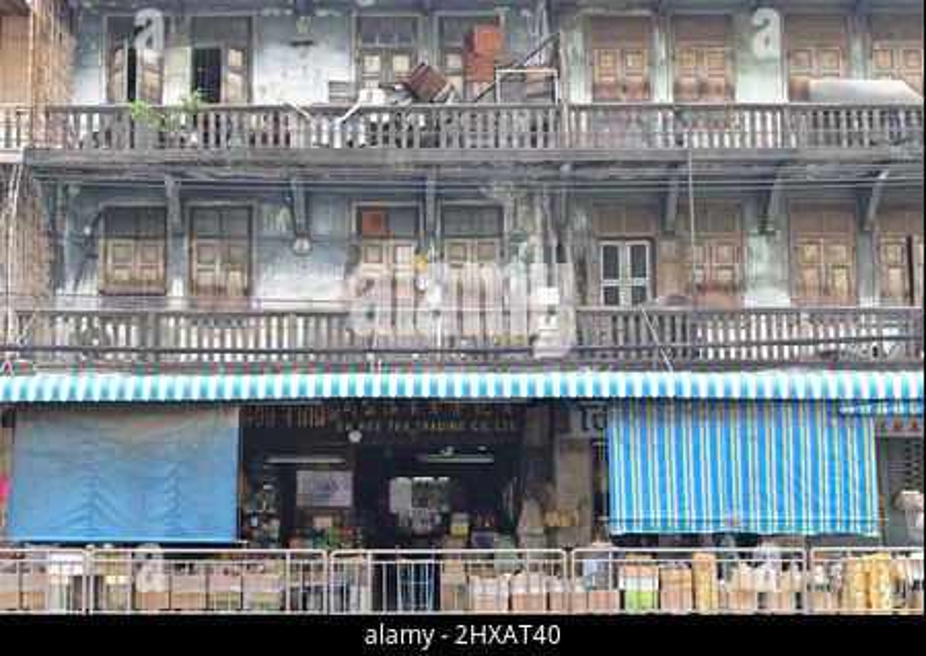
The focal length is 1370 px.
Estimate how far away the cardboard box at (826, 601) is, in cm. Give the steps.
Opposite edges: (811, 602), (837, 602)
Actual size ≈ 32.2 cm
Apparent size = 837 - 811 = 26 px
Distance from the camera = focal length * actual size / apparent size = 1370 * 32.2 / 26 = 1696.7 cm
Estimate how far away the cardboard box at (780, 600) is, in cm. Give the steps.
Opposite edges: (767, 602), (796, 602)
Actual size ≈ 35.3 cm
Apparent size = 796 - 767 = 29 px
Distance from the camera = focal length * actual size / apparent size = 1370 * 35.3 / 29 = 1667.6 cm
